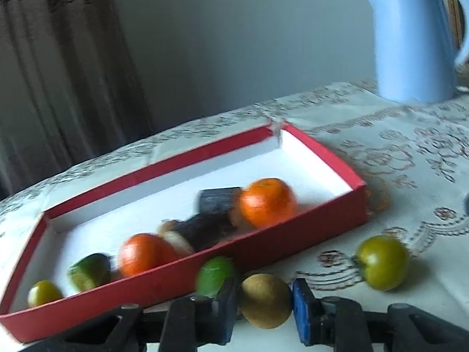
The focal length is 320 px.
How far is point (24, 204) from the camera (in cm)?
45.3
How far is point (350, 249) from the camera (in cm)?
21.7
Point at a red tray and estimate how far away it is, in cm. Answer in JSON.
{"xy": [190, 274], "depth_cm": 20.0}
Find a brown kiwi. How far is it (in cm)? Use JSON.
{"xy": [266, 306], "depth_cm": 13.4}
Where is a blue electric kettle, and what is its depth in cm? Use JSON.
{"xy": [419, 37], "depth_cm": 41.5}
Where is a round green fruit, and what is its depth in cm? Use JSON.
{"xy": [381, 263], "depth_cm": 16.7}
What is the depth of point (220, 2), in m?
0.962
